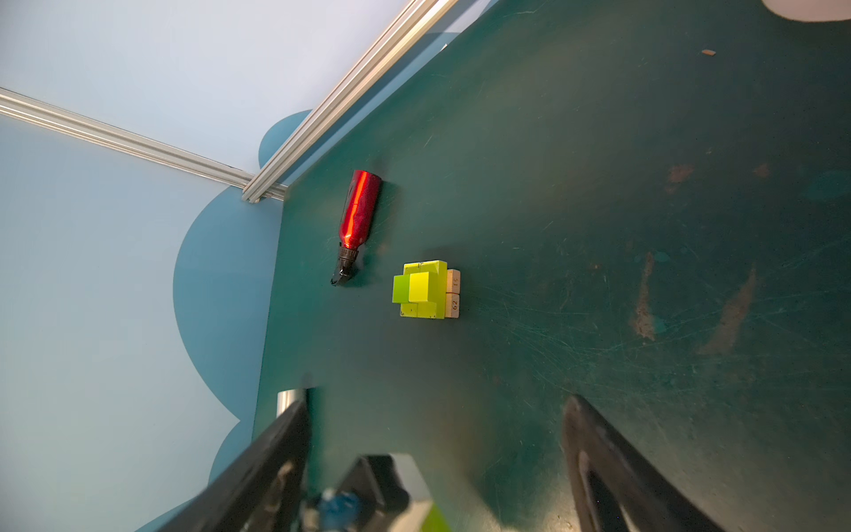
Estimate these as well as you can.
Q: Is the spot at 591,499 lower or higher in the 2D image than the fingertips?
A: lower
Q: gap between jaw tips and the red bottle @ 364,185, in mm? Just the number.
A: 413
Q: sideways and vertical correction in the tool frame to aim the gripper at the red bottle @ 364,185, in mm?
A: left 94; down 46
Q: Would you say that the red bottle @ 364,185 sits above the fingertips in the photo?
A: yes
